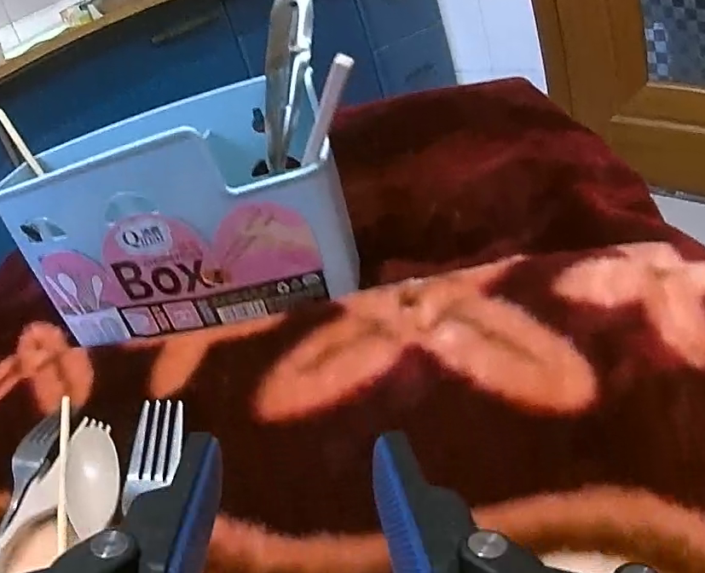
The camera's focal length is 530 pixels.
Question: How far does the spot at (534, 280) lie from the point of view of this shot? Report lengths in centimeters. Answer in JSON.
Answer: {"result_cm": 23.1}

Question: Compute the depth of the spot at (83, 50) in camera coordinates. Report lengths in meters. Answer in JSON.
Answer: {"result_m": 0.675}

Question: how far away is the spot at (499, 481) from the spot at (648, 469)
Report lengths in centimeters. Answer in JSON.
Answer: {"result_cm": 5.1}

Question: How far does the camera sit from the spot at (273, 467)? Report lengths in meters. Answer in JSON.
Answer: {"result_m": 0.186}

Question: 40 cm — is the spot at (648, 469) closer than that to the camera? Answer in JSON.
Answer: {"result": true}

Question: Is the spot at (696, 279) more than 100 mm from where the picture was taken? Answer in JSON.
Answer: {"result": true}

